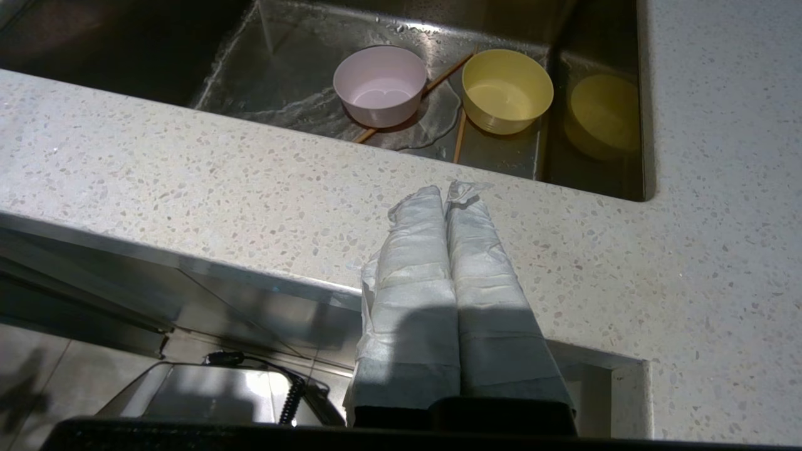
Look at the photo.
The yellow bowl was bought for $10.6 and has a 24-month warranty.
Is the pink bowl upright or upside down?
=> The pink bowl is upright, with its open side facing up.
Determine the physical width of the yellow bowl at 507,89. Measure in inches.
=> 4.7
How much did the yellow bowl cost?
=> The yellow bowl cost $10.6.
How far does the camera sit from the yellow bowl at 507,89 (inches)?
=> 21.9
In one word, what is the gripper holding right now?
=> Nothing
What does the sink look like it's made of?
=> The sink seems to be made of metal, probably stainless steel.
